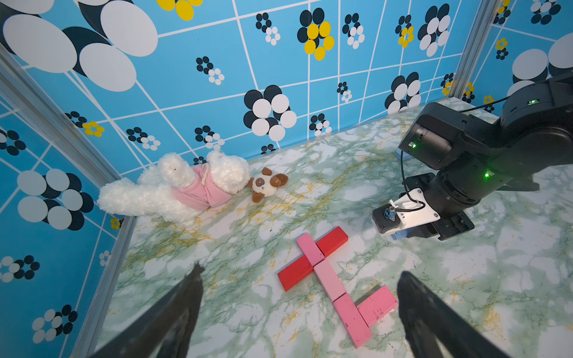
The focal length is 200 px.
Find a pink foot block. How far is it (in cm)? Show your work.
Location: (380, 302)
Edge pixels: (362, 317), (391, 294)
Span in the image = √((391 − 362)² + (317 − 294)²) = 37 px
Real span ≈ 5.9 cm
Depth = focal length × real span ÷ span in the image = 200 × 5.9 ÷ 37 = 31.9 cm
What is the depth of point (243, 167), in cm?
46.9
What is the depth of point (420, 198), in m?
0.32
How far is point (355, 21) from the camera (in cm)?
55.1
